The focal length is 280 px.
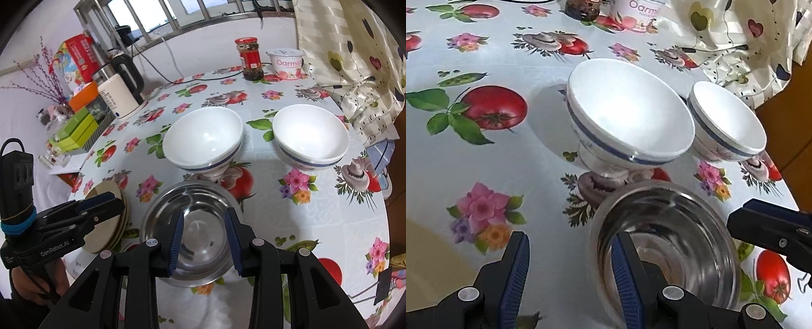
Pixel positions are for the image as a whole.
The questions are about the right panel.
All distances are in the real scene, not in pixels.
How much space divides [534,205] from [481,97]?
0.440 ft

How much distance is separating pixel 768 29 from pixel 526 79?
0.648 m

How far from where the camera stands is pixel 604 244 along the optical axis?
0.605 ft

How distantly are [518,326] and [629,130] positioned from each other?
186 millimetres

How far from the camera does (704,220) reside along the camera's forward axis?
22.4cm

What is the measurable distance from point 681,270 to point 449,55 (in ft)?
1.119

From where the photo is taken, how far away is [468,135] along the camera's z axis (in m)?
0.227

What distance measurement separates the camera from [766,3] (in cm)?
53.9

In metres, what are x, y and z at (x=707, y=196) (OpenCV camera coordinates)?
(0.108, 0.034, 0.295)

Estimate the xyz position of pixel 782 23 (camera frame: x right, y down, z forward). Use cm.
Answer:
(41.8, -32.2, 50.7)

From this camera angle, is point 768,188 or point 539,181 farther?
point 768,188

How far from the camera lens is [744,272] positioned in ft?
0.822

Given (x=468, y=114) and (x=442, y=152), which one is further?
(x=468, y=114)

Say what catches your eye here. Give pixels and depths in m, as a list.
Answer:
- yoghurt tub [639, 3]: 0.467 m

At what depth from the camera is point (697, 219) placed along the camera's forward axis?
0.226m

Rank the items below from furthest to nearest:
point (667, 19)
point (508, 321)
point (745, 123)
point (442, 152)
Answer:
point (667, 19) → point (745, 123) → point (442, 152) → point (508, 321)

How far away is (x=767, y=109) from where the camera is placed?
98.3 centimetres

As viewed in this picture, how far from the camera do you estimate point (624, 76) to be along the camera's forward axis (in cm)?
25.3
